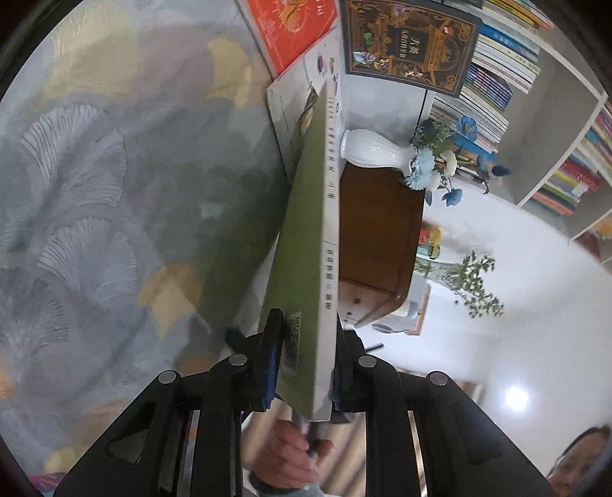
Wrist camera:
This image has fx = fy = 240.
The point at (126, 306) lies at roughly 92 mm from the camera.
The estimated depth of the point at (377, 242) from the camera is 542 mm.
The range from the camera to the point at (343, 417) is 203 mm.
